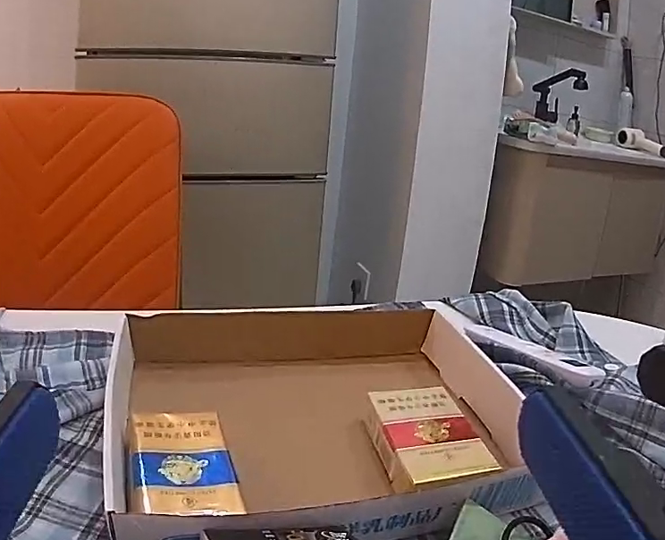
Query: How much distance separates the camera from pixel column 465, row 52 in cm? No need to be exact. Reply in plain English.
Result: I'd say 123 centimetres.
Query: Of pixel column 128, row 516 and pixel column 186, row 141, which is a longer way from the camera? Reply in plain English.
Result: The more distant is pixel column 186, row 141.
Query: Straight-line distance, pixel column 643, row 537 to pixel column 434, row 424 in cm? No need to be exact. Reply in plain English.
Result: Roughly 26 centimetres in a straight line.
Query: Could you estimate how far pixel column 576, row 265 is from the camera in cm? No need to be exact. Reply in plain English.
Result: It's roughly 161 centimetres from the lens.
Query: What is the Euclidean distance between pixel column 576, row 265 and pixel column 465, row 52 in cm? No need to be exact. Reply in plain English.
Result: Close to 77 centimetres.
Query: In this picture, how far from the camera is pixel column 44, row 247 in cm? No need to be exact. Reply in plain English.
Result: Roughly 60 centimetres.
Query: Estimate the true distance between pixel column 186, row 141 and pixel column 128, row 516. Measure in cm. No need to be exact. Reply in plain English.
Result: Estimated: 91 centimetres.
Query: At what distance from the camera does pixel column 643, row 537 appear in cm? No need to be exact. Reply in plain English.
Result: 6 centimetres.
